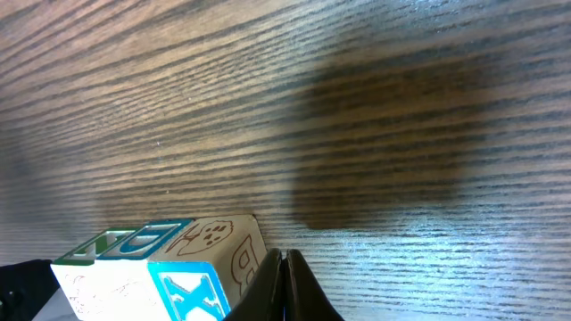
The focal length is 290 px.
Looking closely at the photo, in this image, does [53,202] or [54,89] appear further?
[53,202]

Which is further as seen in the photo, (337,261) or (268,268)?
(337,261)

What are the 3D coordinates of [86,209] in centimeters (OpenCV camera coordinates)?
(-10.6, 2.7, 15.4)

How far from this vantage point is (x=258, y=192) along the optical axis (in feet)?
0.36

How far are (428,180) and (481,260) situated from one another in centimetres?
3.1

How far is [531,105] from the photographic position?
0.07 m

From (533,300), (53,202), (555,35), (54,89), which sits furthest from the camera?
(53,202)

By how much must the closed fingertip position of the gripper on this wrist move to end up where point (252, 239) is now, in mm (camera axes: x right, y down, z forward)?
(-11, -4, 16)

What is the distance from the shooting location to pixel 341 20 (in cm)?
8.1

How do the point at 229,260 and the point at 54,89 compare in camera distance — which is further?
the point at 54,89

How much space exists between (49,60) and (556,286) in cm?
20.5

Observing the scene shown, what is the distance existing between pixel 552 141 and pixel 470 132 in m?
0.02

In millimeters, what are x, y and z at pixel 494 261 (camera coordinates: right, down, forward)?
(65, 32, 88)

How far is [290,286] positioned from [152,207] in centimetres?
9.2

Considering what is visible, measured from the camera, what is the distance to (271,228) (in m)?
0.11

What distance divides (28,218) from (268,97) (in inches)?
7.21

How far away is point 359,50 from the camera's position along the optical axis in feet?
0.27

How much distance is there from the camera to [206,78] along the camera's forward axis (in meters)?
0.10

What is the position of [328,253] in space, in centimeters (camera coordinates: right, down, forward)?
(1.7, 3.5, 10.9)

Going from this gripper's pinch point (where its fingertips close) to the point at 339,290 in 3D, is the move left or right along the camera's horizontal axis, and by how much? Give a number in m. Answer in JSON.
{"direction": "right", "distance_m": 0.022}

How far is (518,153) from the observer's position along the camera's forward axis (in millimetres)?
77

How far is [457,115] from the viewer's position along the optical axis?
0.259 ft

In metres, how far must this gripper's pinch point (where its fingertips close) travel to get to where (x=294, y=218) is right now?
0.02

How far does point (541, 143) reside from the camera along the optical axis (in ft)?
0.24

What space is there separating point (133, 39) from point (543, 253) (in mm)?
152

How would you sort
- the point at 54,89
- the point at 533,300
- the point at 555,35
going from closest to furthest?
the point at 555,35 < the point at 533,300 < the point at 54,89

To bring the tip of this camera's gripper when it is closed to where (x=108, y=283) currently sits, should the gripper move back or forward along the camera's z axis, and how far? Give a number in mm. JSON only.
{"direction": "forward", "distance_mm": 18}
